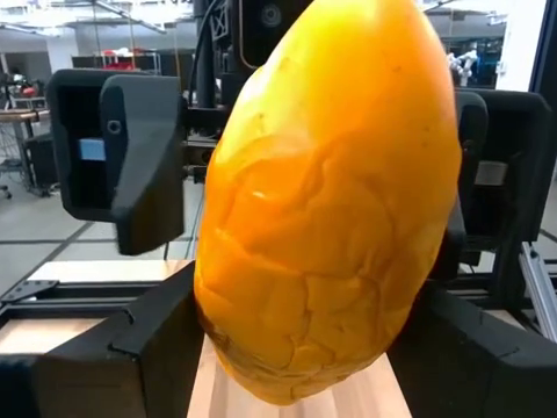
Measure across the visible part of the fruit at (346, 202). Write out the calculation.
Physical size ~ 4.5 cm
Edge pixels: (212, 159), (441, 233)
Size in pixels = sqrt((441 - 212)**2 + (233 - 159)**2) = 241 px
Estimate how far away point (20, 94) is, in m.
4.092
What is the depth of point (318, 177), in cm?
6.3
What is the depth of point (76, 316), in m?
0.543
